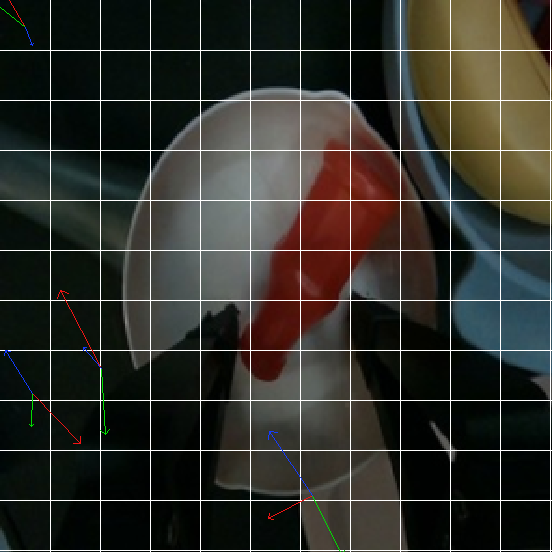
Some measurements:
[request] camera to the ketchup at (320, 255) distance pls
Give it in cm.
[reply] 12.6 cm
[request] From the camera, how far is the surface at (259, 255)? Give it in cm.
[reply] 14.8 cm
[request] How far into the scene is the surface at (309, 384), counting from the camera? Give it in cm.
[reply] 15.7 cm
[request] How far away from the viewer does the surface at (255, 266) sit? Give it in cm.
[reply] 14.9 cm
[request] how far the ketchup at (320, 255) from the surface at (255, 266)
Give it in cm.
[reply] 3.4 cm
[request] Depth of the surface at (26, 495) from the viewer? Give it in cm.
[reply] 19.0 cm
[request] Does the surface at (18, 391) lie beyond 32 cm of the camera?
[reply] no
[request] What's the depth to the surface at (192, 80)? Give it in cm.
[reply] 14.8 cm
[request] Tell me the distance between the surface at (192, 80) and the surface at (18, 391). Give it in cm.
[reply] 15.5 cm
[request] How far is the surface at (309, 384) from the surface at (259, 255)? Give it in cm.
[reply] 5.1 cm
